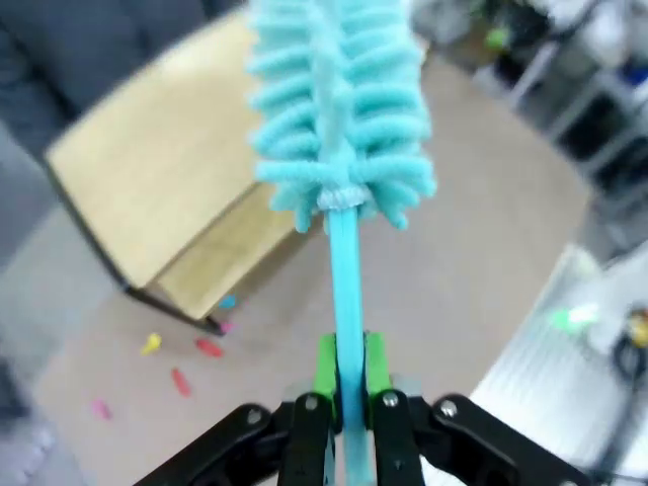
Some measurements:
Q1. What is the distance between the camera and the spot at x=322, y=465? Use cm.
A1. 8.2 cm

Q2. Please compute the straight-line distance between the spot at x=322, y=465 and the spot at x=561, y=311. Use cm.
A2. 90.9 cm

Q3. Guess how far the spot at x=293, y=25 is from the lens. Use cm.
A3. 10.8 cm

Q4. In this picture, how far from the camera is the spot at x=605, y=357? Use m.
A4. 0.746 m

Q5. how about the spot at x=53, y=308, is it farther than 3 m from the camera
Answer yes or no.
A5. No

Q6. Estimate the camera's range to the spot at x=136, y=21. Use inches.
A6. 18.7 in

